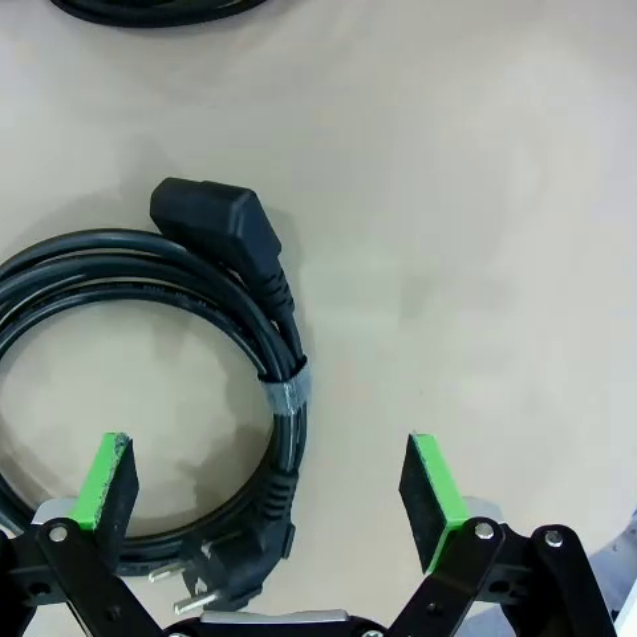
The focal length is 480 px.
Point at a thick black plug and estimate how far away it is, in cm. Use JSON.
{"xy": [218, 219], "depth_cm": 13.5}
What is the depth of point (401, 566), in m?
0.231
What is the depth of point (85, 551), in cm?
8.5
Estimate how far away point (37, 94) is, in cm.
14.9
